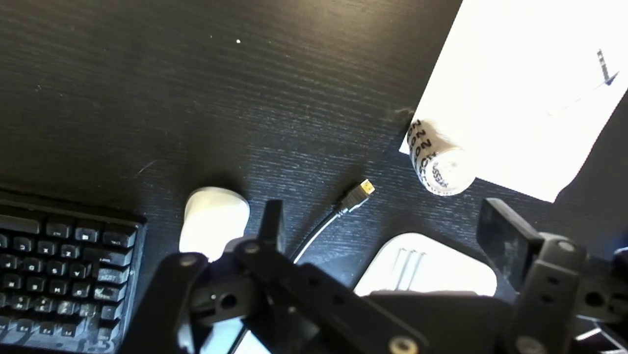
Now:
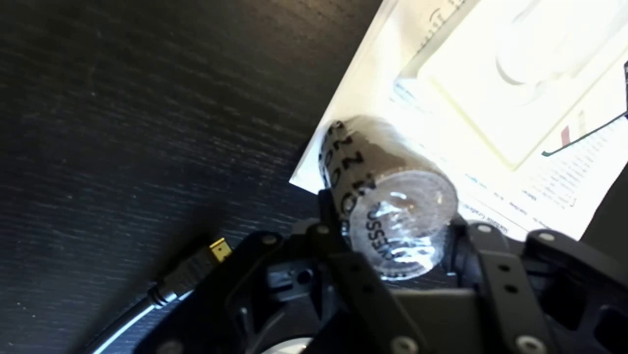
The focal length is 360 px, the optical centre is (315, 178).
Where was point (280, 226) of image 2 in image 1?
[394, 172]
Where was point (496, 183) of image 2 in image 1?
[519, 136]
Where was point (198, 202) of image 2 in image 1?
[353, 163]
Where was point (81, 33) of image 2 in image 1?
[303, 91]
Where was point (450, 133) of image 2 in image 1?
[487, 110]
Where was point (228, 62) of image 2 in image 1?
[366, 92]
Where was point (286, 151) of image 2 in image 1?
[395, 132]
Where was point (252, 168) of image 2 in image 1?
[379, 143]
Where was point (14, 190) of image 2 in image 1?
[276, 164]
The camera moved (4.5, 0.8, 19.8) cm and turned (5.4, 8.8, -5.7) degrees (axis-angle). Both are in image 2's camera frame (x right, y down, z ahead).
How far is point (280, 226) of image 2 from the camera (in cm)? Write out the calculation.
Match in image 1: (394, 172)
Lens distortion: small
With the camera's turn undone = (394, 172) rotated by (-5.4, -8.8, 5.7) degrees = (336, 211)
Shift in x = 336 − 280 = 56 px
Pixels from centre = 336 − 315 = 21 px
Depth = (focal length × move right − pixels from centre × move ahead) ÷ shift = (360 × 4.5 − 21 × 19.8) ÷ 56 = (1620 − 415.8) ÷ 56 = 1204.2 ÷ 56 = 21.5 cm
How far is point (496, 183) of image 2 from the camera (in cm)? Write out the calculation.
Match in image 1: (519, 136)
Lens distortion: small
With the camera's turn undone = (519, 136) rotated by (-5.4, -8.8, 5.7) degrees = (452, 188)
Shift in x = 452 − 496 = -44 px
Pixels from centre = 452 − 315 = 137 px
Depth = (focal length × move right − pixels from centre × move ahead) ÷ shift = (360 × 4.5 − 137 × 19.8) ÷ (-44) = (1620 − 2712.6) ÷ (-44) = -1092.6 ÷ (-44) = 24.8 cm
